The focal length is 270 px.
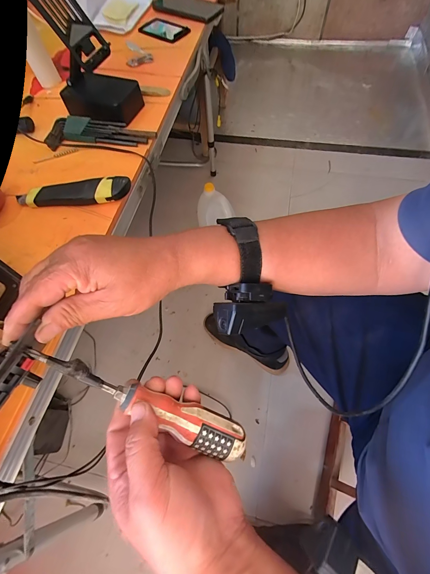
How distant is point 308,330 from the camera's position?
1.160ft

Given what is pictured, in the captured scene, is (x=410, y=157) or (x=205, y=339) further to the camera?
(x=410, y=157)

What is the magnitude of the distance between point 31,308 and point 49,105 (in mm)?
496

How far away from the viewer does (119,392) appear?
21.7 centimetres

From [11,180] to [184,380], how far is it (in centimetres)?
61.6

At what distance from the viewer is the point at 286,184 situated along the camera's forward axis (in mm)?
1112

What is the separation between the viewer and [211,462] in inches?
8.86

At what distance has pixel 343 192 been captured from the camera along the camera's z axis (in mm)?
1100

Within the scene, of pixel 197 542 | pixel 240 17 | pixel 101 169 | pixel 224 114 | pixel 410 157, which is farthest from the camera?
pixel 240 17

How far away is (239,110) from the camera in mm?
1337

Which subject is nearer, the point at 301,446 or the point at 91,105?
the point at 91,105

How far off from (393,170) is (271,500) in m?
1.257

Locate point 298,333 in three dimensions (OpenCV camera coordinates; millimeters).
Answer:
(111, 62, 356)

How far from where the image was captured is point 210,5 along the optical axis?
66.3cm

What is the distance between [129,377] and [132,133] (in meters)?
0.625

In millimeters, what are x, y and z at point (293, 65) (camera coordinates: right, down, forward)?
(453, -1274, 1544)

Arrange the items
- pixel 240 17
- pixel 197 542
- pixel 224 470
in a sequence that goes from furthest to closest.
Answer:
pixel 240 17 → pixel 224 470 → pixel 197 542

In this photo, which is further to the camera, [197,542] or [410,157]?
[410,157]

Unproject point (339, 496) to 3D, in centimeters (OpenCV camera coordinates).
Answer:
(27.9, 46.9, 60.3)

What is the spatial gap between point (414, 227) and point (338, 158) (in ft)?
3.659

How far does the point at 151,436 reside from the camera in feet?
0.630

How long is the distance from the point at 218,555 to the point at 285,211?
44.09 inches

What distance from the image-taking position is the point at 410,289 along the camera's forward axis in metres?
0.268
